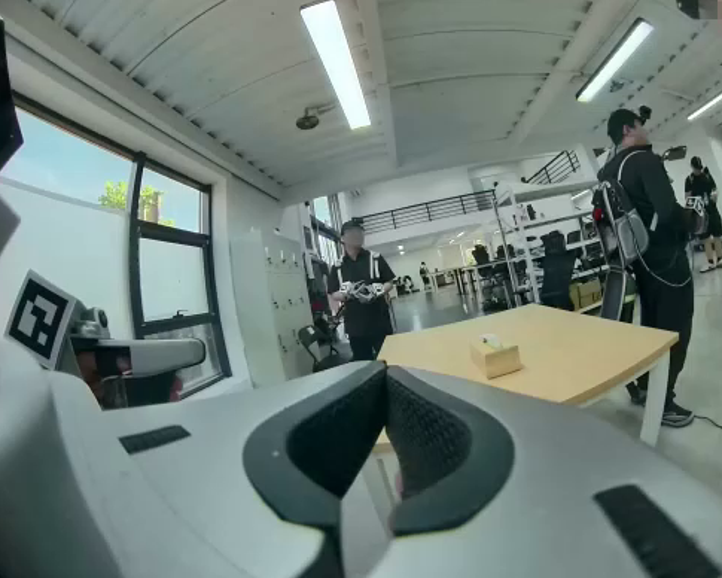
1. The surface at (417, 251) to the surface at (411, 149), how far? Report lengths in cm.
Roughly 261 centimeters
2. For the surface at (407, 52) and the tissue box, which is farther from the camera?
The surface at (407, 52)
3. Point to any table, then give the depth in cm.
(575, 359), 48 centimeters
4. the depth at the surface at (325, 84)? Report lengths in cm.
Roughly 143 centimeters
